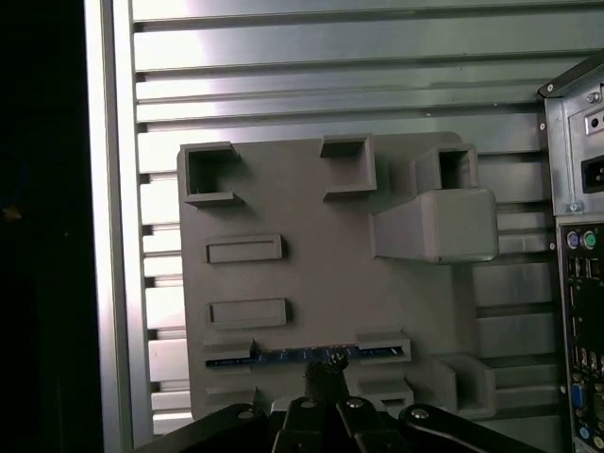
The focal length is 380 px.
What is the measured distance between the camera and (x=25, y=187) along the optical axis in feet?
3.471

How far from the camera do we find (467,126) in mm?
292

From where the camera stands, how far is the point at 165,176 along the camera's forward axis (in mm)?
288

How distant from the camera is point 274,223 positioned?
0.914 feet

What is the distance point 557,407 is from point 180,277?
30.7cm

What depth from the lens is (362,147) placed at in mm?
253

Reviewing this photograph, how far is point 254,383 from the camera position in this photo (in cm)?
27.6

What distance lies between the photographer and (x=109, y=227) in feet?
0.930

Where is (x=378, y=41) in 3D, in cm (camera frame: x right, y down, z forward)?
(6.2, -14.9, 29.2)

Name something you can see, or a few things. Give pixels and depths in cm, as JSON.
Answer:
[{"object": "grey fixture", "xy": [310, 236], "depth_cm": 27.9}]

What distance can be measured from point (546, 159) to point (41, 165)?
1.217 m

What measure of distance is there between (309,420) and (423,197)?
0.303ft

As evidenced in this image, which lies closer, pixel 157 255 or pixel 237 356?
pixel 237 356

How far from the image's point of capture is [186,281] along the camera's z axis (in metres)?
0.277

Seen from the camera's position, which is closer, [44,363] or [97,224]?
[97,224]

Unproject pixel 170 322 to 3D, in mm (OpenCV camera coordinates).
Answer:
(-99, 69, 282)

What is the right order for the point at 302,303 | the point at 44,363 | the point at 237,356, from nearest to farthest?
the point at 237,356, the point at 302,303, the point at 44,363

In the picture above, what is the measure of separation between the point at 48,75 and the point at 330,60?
111.9cm
